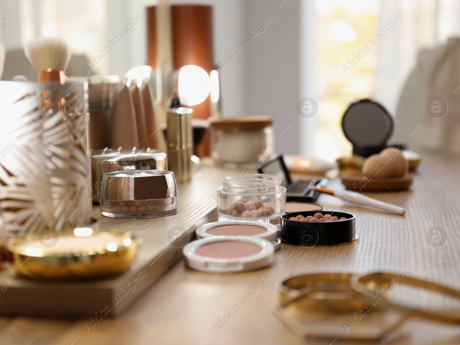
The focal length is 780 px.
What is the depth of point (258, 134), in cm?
91.4
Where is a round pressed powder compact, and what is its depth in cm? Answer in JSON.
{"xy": [228, 254], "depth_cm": 54.7}
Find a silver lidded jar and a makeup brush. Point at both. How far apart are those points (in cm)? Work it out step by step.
Silver lidded jar: at (138, 193), depth ≈ 61.1 cm
Makeup brush: at (362, 199), depth ≈ 71.6 cm
Gap across the image ≈ 19.2 cm
Depth gap = 71.6 − 61.1 = 10.5 cm
Total distance = √(gap across the image² + depth gap²) = √(19.2² + 10.5²) = 21.9 cm
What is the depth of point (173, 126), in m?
0.805
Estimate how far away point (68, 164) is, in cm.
52.6
